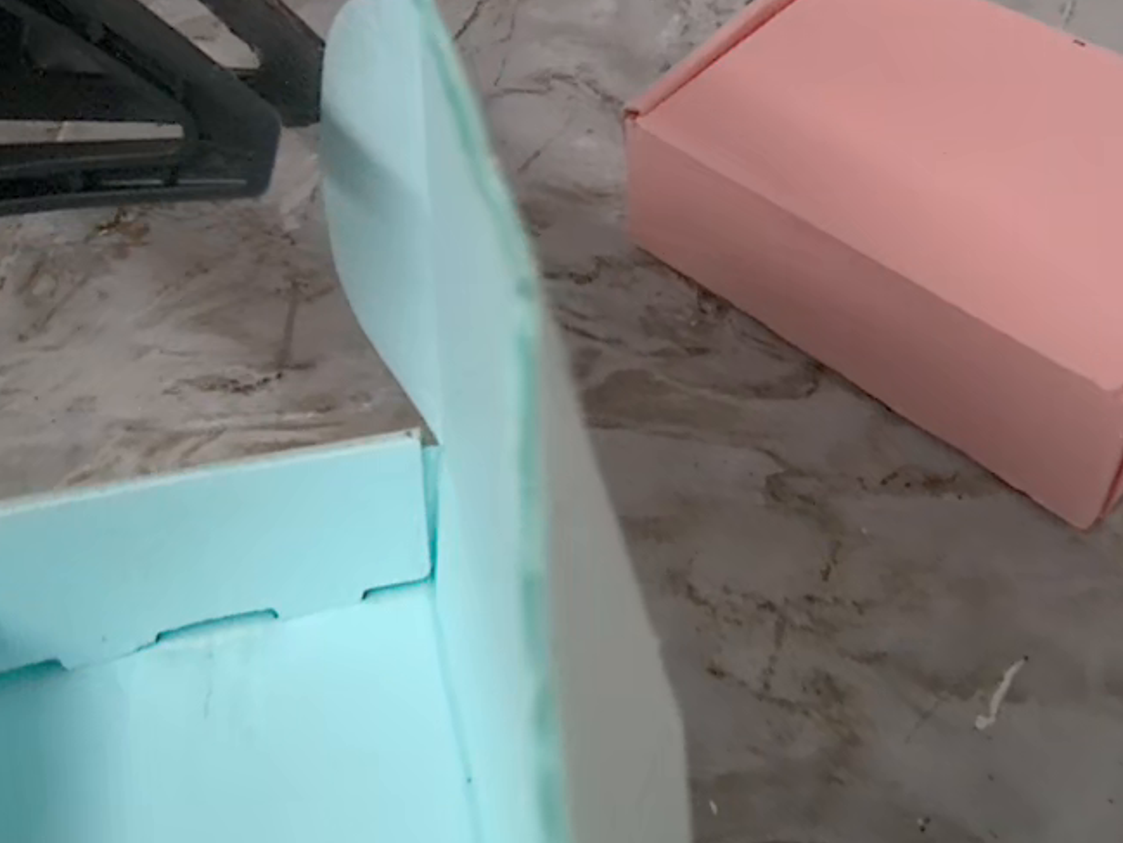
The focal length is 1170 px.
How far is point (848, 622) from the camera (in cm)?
26.0
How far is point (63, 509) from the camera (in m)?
0.24
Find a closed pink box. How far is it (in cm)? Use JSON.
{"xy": [971, 206], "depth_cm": 28.2}
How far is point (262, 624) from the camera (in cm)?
26.4
